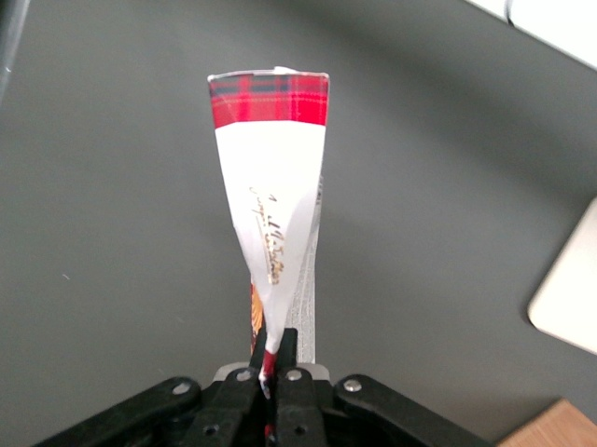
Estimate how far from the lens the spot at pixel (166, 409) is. About 3.9 in
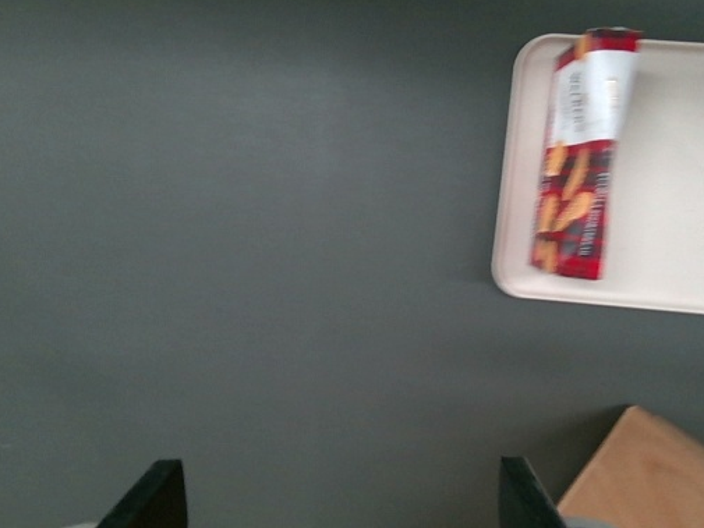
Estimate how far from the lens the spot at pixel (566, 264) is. About 18.3 in
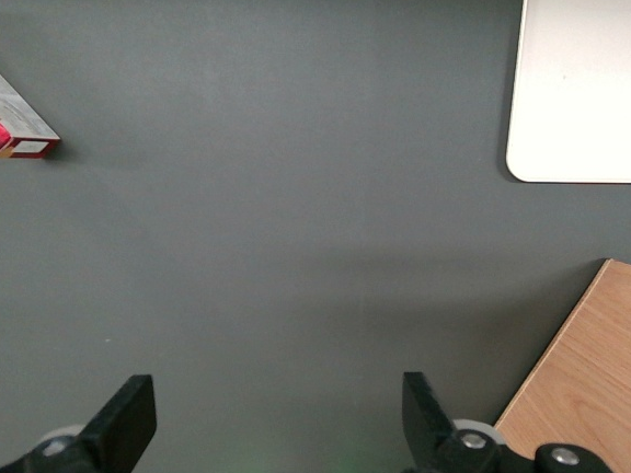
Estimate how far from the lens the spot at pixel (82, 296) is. About 24.3 in
